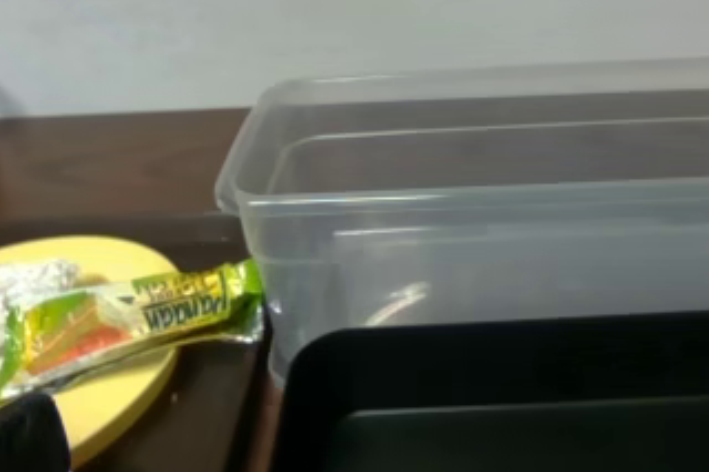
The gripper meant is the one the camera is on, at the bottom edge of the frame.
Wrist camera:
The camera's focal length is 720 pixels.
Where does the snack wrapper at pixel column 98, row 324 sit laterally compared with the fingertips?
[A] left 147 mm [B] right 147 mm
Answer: A
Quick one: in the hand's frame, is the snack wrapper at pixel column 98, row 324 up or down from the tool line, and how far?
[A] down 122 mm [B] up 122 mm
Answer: A
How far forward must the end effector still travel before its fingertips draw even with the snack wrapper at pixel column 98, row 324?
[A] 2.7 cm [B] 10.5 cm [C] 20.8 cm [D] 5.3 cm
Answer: C
